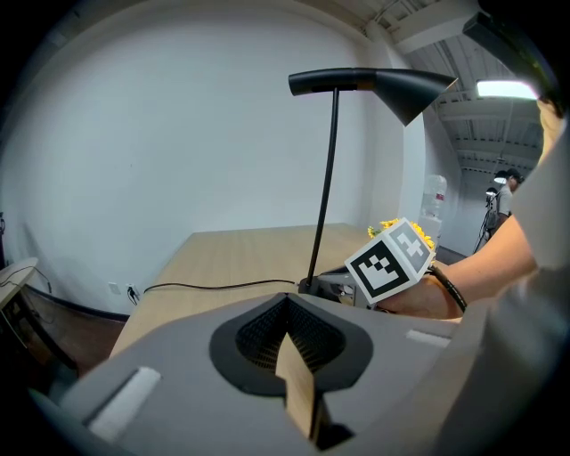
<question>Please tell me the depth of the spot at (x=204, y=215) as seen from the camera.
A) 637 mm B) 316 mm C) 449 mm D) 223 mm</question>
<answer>A) 637 mm</answer>
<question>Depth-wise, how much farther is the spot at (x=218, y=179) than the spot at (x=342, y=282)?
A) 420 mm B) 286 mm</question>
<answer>A) 420 mm</answer>
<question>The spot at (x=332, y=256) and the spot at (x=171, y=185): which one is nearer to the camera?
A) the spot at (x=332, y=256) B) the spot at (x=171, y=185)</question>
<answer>A) the spot at (x=332, y=256)</answer>
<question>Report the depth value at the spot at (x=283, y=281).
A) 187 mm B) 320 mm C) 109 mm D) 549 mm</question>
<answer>B) 320 mm</answer>
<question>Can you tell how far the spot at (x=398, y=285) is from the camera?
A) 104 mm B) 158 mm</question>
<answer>A) 104 mm</answer>
